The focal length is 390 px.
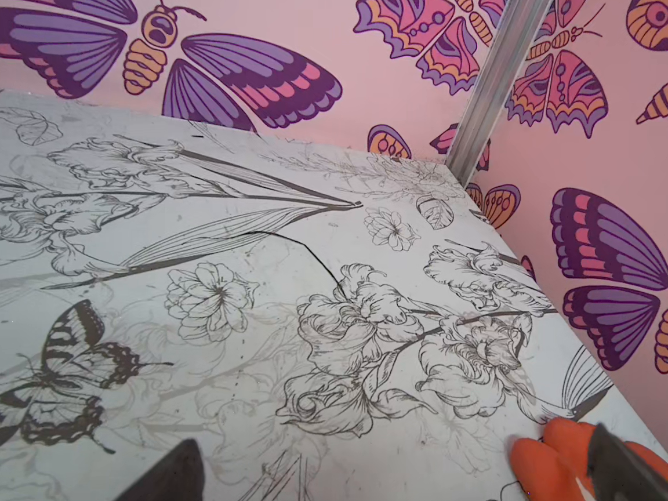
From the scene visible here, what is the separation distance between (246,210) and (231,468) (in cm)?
20.1

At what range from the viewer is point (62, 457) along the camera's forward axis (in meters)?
0.183

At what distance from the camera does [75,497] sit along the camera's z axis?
174 millimetres

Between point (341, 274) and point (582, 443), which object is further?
point (341, 274)

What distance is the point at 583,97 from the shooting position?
38.4 centimetres

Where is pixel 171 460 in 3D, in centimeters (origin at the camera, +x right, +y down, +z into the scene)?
(-3.3, 4.2, 9.2)

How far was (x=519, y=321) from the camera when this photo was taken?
0.317 meters

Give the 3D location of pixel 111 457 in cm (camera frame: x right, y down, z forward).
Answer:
(-9.1, 8.1, 18.5)

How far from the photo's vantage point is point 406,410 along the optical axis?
228mm

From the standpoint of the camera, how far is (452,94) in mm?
521

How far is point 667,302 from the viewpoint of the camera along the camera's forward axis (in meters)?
0.298

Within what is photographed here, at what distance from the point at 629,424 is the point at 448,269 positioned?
0.572 ft

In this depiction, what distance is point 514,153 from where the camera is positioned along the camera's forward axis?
484 millimetres

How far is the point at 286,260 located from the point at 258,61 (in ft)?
0.848

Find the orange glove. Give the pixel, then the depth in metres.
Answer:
(554, 488), 0.196 metres

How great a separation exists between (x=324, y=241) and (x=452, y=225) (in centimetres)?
15.7

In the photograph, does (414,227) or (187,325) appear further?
(414,227)
